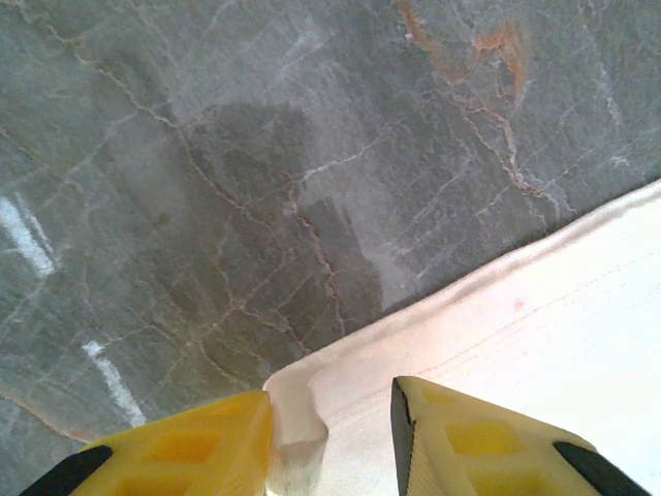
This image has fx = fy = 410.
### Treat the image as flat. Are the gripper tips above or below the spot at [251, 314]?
below

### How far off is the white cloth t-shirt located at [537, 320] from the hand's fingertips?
6.7 centimetres

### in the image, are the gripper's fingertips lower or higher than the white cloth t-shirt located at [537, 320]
lower

